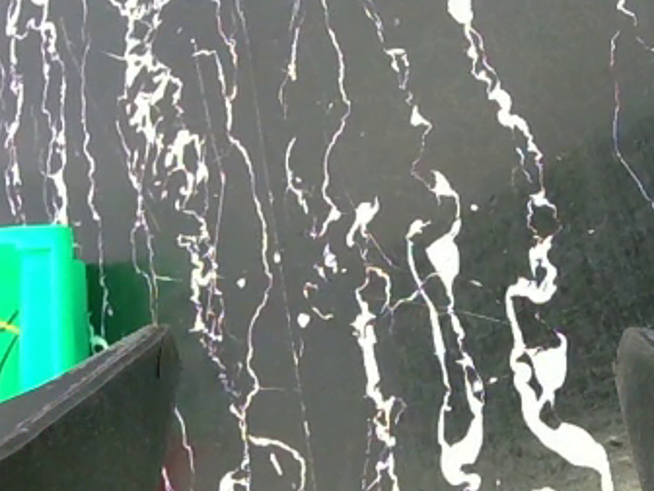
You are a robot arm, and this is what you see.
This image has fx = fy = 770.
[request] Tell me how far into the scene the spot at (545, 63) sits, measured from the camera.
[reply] 0.277 metres
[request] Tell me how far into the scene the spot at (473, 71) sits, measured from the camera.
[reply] 0.301 metres
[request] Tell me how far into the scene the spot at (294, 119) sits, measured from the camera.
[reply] 0.373 metres
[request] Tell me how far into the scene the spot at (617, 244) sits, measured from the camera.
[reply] 0.246 metres
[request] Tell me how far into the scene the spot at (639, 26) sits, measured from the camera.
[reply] 0.253 metres
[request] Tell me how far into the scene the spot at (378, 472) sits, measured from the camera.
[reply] 0.301 metres
